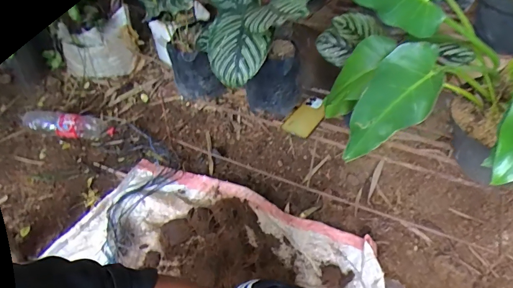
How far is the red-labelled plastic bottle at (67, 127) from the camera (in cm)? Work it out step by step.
Edges: (20, 118), (114, 130)
Physical span ≈ 33.9 cm
Span in the image = √((114 - 20)² + (130 - 118)²) = 95 px
Focal length ≈ 360 px
Depth = focal length · physical span / span in the image = 360 · 33.9 / 95 = 128.5 cm
